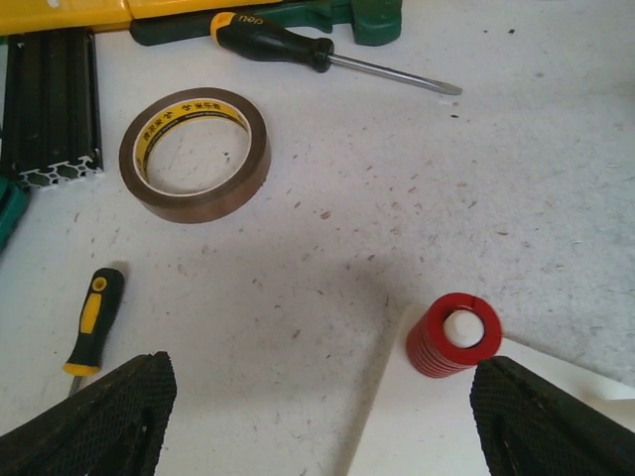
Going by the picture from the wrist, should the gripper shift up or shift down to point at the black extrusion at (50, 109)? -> up
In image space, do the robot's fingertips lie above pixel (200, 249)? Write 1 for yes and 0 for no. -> 0
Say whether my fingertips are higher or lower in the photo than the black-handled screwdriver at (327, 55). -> lower
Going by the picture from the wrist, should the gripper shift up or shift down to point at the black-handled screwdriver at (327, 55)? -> up
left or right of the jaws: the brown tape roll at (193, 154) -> left
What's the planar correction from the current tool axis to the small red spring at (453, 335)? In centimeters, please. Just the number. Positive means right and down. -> [4.9, 2.5]
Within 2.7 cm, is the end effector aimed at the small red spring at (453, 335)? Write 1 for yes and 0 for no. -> 0
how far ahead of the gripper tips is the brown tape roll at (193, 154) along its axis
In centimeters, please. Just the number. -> 20.3
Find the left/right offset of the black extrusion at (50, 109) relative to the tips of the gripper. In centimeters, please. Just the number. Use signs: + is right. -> -20.2
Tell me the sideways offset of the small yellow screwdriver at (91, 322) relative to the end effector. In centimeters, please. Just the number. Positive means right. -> -13.2
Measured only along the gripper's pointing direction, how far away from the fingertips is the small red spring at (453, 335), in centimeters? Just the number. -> 4.7
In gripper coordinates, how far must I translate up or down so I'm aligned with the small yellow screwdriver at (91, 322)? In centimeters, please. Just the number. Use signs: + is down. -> 6.2
